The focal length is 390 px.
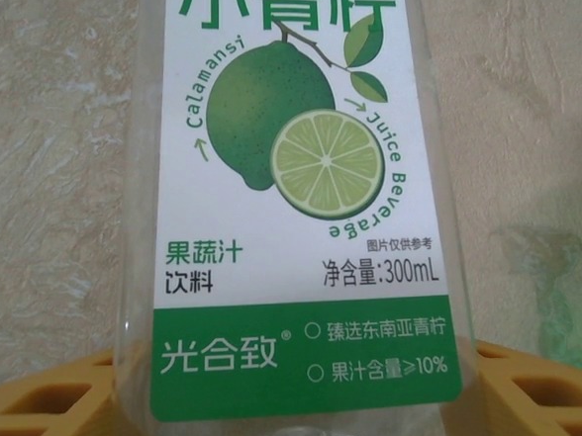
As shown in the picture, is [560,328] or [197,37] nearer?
[197,37]

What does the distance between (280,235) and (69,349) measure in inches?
2.66

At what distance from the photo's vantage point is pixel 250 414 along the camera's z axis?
61 millimetres

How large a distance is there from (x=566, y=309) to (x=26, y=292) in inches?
6.21

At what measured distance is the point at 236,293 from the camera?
0.066 m

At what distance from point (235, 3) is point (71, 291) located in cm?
8.1

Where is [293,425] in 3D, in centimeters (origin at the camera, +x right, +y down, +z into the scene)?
(0.0, 3.7, 6.8)

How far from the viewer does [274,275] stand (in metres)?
0.067

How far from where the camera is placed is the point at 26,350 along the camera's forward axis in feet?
0.312

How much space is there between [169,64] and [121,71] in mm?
54

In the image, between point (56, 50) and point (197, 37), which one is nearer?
point (197, 37)

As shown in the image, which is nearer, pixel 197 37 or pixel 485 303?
pixel 197 37

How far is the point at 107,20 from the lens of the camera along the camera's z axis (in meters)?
0.122

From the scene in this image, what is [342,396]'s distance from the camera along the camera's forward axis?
0.063m

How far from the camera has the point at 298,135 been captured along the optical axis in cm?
7.4

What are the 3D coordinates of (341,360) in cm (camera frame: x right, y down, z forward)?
(0.8, 2.4, 6.4)

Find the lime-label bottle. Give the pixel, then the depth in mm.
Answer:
[297, 179], 72 mm

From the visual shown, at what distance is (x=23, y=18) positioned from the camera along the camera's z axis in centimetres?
11.8
